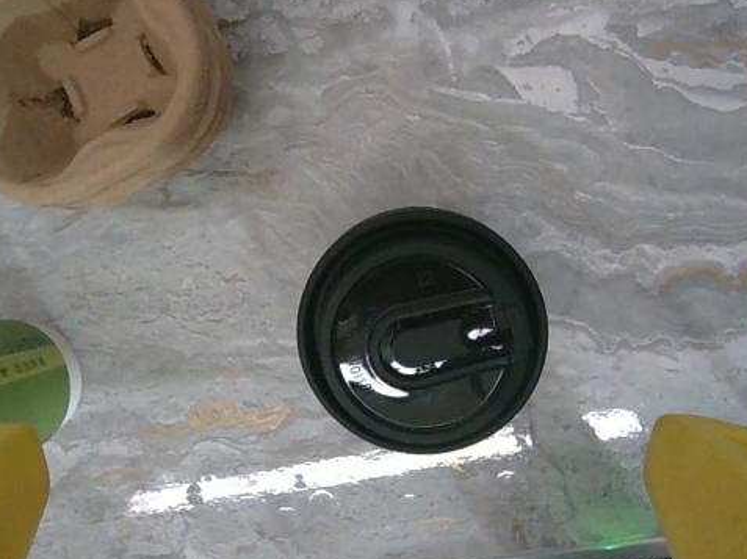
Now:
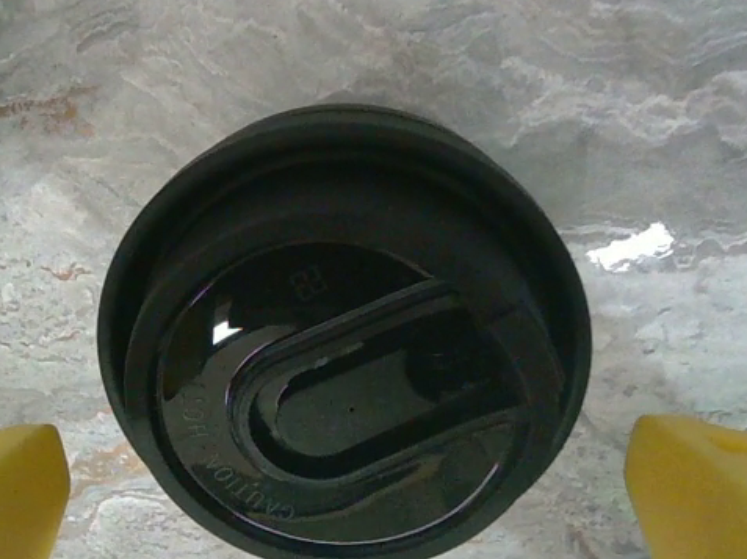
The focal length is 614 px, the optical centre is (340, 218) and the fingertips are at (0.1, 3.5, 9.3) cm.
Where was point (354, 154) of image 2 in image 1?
[456, 229]
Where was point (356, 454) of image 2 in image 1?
[426, 369]
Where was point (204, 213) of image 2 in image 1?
[381, 240]
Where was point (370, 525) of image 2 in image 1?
[424, 413]
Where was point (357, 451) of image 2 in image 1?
[427, 367]
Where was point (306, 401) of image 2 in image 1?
[408, 334]
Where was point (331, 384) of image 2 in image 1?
[423, 328]
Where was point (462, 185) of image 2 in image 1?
[501, 255]
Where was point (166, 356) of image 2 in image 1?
[348, 300]
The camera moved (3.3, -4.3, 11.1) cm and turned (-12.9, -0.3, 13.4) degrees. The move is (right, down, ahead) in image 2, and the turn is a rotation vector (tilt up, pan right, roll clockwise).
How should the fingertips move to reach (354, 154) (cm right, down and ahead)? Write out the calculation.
Same point in image 1: (456, 229)
Lens distortion: small
Corrected for the turn = (456, 229) rotated by (12.9, 0.3, -13.4) degrees = (445, 61)
Shift in y = 61 - 154 = -93 px
Pixels from centre = 61 - 218 = -157 px
Depth = (focal length · move down - pixels from centre · move ahead) / shift = (614 · (-4.3) - (-157) · 11.1) / (-93) = (-2640.2 - (-1742.7)) / (-93) = -897.5 / (-93) = 9.7 cm
Right of the camera = (x - centre x) · depth / focal length = (354 - 340) · 9.7 / 614 = 0.2 cm
Down from the camera = (y - centre y) · depth / focal length = (154 - 218) · 9.7 / 614 = -1.0 cm
From the fingertips = (right, down, depth) - fingertips = (0.2, -1.0, 9.7) - (0.1, 3.5, 9.3) = (0.1, -4.5, 0.4) cm
Between the fingers? no
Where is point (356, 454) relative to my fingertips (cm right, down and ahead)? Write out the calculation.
Same point in image 1: (426, 369)
Lens distortion: small
Corrected for the turn = (426, 369) rotated by (12.9, 0.3, -13.4) degrees = (443, 206)
Shift in y = 206 - 454 = -248 px
Pixels from centre = 206 - 218 = -12 px
Depth = (focal length · move down - pixels from centre · move ahead) / shift = (614 · (-4.3) - (-12) · 11.1) / (-248) = (-2640.2 - (-133.2)) / (-248) = -2507 / (-248) = 10.1 cm
Right of the camera = (x - centre x) · depth / focal length = (356 - 340) · 10.1 / 614 = 0.3 cm
Down from the camera = (y - centre y) · depth / focal length = (454 - 218) · 10.1 / 614 = 3.9 cm
From the fingertips = (right, down, depth) - fingertips = (0.3, 3.9, 10.1) - (0.1, 3.5, 9.3) = (0.2, 0.4, 0.8) cm
Between the fingers? maybe
